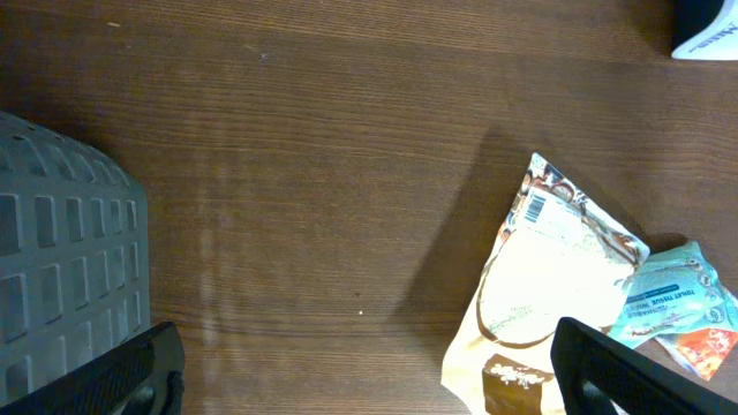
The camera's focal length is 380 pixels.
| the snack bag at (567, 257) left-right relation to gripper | Right. |
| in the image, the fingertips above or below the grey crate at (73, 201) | Below. |
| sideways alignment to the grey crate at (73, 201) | 17.1 cm left. |
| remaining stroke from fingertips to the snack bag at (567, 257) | 19.5 cm. |
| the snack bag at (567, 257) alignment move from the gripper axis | 16.7 cm right, 10.4 cm down. |
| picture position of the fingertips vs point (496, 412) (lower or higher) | Higher. |
